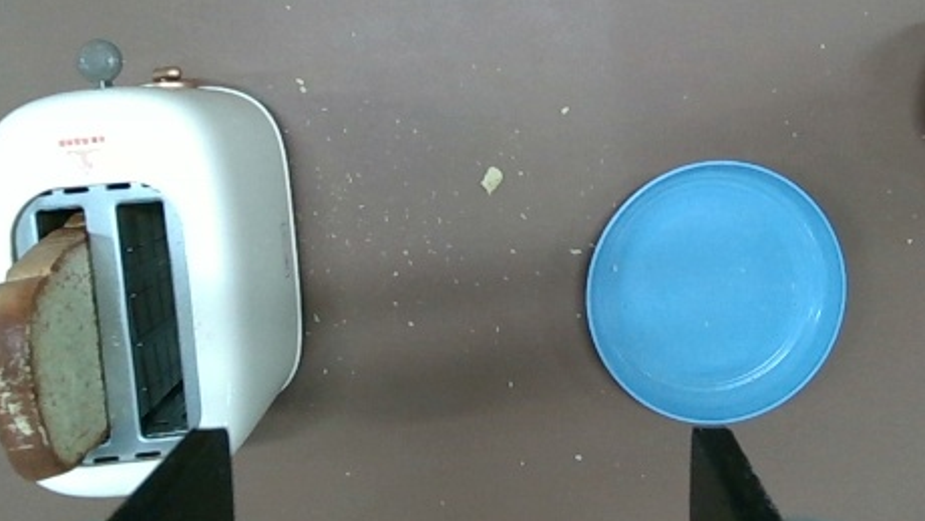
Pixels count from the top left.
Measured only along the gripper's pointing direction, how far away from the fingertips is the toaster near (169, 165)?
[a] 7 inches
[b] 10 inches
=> b
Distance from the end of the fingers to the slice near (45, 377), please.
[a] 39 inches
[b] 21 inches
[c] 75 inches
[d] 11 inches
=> d
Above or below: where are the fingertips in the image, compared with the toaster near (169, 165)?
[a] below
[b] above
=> a
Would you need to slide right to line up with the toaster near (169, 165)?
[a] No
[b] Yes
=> a
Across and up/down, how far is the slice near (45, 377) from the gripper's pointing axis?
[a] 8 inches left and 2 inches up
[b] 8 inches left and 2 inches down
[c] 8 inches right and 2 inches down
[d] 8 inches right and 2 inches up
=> b
